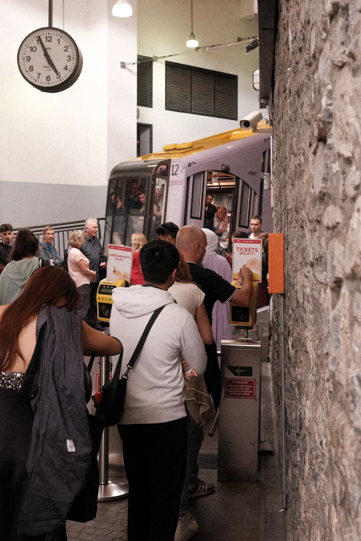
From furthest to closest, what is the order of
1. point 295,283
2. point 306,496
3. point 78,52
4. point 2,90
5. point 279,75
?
point 2,90, point 78,52, point 279,75, point 295,283, point 306,496

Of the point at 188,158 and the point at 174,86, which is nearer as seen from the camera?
the point at 188,158

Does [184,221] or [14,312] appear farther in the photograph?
[184,221]

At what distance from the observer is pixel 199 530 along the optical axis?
166 inches

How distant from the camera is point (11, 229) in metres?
9.81

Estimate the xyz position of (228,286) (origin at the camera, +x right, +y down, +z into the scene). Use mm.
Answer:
(331, 107, 4524)

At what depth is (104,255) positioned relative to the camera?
11644 mm

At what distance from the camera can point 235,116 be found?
20.1 metres

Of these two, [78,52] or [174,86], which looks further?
[174,86]

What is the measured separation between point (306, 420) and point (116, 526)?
2350 millimetres

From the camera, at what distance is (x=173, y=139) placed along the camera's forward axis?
18.7 meters

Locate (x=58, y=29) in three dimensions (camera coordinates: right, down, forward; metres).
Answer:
(-2.00, -3.95, 10.63)

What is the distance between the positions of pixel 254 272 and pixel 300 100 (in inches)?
113

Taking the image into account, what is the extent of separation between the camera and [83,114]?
52.7ft

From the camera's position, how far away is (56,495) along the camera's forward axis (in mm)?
2618

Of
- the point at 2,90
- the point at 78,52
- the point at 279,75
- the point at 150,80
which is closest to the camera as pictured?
the point at 279,75

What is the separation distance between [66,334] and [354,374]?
1.64m

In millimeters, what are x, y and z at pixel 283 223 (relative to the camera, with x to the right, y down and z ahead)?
(690, -316, 4404)

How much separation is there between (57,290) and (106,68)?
1410 cm

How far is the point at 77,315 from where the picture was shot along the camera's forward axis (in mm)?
2807

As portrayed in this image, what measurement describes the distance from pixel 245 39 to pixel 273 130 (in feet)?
46.7

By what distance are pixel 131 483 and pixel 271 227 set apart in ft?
26.8

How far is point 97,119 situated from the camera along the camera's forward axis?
16.1m
